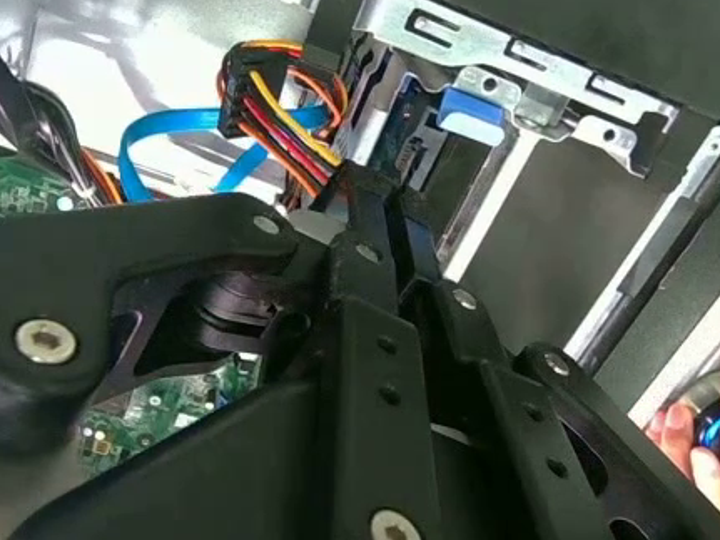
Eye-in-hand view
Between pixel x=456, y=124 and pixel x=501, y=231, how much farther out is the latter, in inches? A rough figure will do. 6
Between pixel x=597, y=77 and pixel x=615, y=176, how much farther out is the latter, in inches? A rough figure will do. 3
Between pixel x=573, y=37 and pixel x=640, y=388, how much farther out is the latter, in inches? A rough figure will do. 2
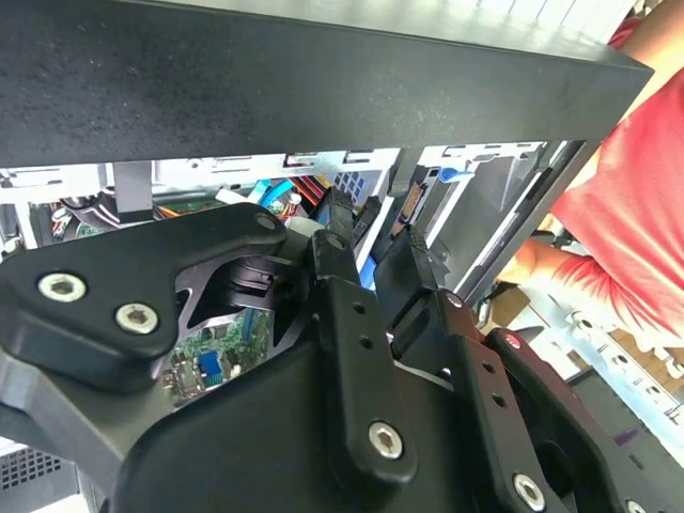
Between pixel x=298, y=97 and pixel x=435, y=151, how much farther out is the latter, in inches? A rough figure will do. 2
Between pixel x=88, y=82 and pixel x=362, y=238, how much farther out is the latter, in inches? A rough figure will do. 6
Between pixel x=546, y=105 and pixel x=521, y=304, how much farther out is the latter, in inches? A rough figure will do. 97
